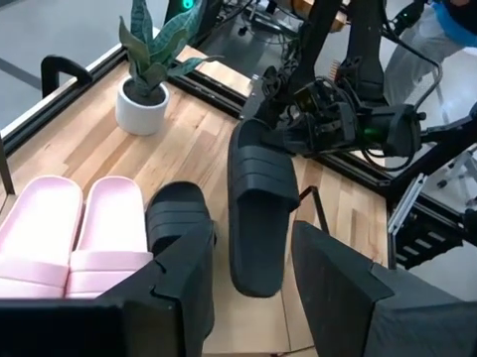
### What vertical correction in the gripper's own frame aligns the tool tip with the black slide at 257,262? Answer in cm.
Down: 19.7 centimetres.

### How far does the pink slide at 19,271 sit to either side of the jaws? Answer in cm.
Left: 23.2 centimetres.

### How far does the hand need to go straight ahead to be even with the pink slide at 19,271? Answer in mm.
185 millimetres.

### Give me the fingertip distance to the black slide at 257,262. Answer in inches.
13.4 inches.

